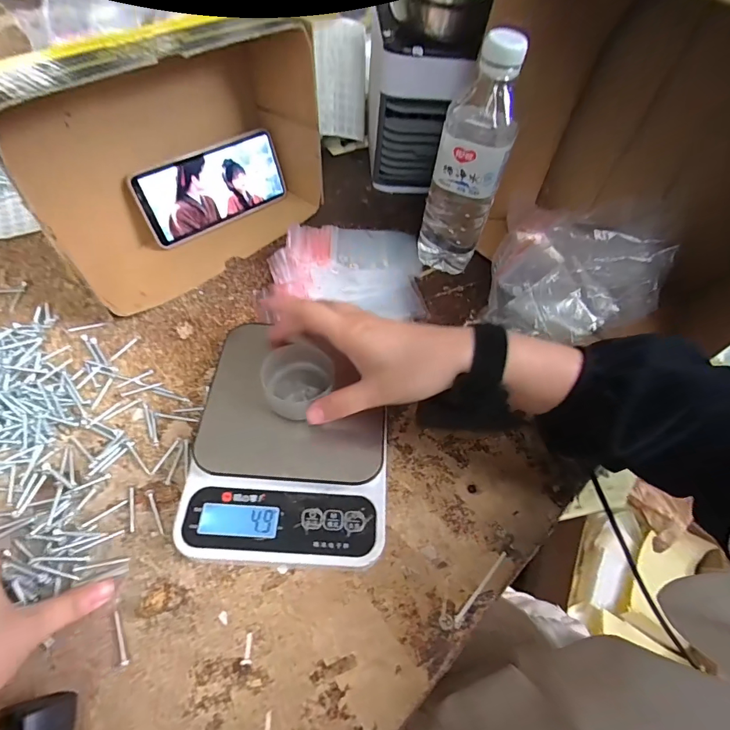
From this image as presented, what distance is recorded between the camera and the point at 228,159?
1.565ft

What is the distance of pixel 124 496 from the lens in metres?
0.33

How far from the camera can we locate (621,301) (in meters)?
0.43

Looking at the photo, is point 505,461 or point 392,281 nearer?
point 505,461

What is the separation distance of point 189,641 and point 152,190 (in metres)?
0.40

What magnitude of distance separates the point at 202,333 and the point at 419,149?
0.34 metres

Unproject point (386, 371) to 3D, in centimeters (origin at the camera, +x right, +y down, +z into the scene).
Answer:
(1.4, 0.4, 29.2)

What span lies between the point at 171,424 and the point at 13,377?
0.443 feet

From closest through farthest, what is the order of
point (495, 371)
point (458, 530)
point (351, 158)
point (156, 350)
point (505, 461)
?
point (495, 371) < point (458, 530) < point (505, 461) < point (156, 350) < point (351, 158)

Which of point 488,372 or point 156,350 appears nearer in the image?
point 488,372

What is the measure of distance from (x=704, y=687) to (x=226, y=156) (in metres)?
0.57

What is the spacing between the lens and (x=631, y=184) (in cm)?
46.8

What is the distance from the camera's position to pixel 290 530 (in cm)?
30.3

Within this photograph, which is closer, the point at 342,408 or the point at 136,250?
the point at 342,408

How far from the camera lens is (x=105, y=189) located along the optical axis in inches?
16.43

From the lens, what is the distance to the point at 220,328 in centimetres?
42.4

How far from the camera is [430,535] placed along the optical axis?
328mm

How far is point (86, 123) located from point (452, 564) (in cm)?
47.5

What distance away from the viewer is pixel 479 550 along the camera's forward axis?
0.32m

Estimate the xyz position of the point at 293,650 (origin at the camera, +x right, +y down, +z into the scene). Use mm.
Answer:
(-46, 184, 280)

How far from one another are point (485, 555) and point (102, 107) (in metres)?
0.49

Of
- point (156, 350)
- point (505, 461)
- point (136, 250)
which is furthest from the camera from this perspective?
point (136, 250)

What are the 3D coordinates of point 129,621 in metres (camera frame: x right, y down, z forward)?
(-0.153, 0.166, 0.281)
